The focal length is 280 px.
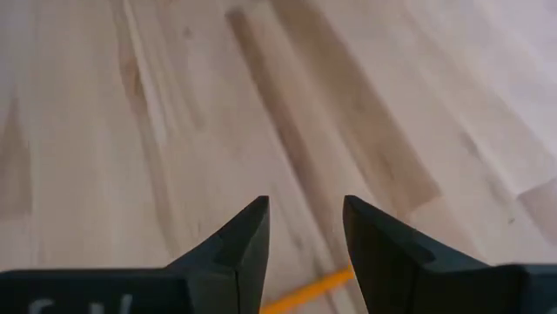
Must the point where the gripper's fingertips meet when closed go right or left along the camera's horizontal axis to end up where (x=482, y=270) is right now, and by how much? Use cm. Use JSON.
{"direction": "right", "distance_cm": 1.9}

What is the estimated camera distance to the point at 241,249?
0.211ft

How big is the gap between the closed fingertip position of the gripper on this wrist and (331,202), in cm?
8.5

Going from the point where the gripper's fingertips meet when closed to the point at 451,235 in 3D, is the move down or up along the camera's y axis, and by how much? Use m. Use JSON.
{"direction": "down", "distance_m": 0.032}

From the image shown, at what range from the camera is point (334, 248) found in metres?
0.180

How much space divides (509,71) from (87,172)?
338 millimetres

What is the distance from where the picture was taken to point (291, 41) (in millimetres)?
248

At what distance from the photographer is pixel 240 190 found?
0.647 feet

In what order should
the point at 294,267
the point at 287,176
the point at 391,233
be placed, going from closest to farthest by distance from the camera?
1. the point at 391,233
2. the point at 294,267
3. the point at 287,176

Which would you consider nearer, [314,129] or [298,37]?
[314,129]

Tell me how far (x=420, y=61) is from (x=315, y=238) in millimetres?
169

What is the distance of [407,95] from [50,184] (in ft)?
0.912

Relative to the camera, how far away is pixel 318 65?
0.775ft

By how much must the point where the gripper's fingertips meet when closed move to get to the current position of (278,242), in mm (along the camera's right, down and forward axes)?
(-15, 36, 74)

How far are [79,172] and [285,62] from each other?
0.181 m

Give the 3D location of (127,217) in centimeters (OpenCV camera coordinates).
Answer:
(-10.9, 4.2, 19.3)

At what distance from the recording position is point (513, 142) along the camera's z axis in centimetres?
20.2

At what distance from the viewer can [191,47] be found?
250mm

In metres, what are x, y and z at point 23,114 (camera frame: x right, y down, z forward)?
(-0.216, -0.035, 0.230)

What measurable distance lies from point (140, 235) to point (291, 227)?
10.1cm

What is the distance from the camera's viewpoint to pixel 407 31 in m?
0.246

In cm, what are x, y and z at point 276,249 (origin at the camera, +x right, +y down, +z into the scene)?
(-0.6, 5.9, 18.1)

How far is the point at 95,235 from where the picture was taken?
0.190 m

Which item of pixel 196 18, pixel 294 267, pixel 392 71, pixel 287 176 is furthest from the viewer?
pixel 196 18

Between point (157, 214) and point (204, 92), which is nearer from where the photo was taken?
point (157, 214)

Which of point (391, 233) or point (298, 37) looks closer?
point (391, 233)

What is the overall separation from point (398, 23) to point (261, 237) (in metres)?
0.245
